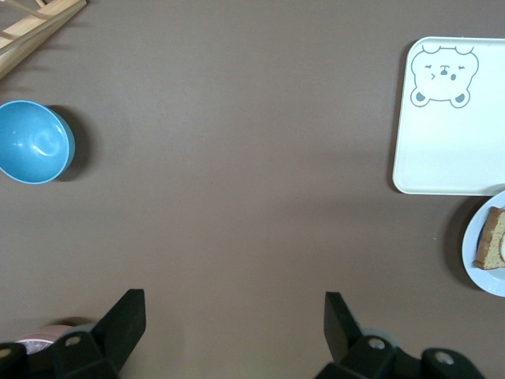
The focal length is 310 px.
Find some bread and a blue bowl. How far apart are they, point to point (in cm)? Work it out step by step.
Bread: at (491, 242), depth ≈ 52.6 cm
Blue bowl: at (37, 144), depth ≈ 52.4 cm
Difference in the image plane ≈ 80.6 cm
Depth difference = 52.6 - 52.4 = 0.2 cm
Distance = √(difference in the image plane² + depth difference²) = √(80.6² + 0.2²) = 80.6 cm
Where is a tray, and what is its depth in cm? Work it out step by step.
Position in the image: (451, 128)
Edges: (448, 194), (452, 38)
Span in pixels = √((452 - 448)² + (194 - 38)²) = 156 px
Real span ≈ 26.8 cm
Depth = focal length · real span / span in pixels = 310 · 26.8 / 156 = 53.3 cm
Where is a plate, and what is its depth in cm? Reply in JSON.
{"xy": [490, 280], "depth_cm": 56.6}
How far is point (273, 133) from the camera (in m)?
0.536
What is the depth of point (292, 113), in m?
0.530
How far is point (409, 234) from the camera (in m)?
0.576
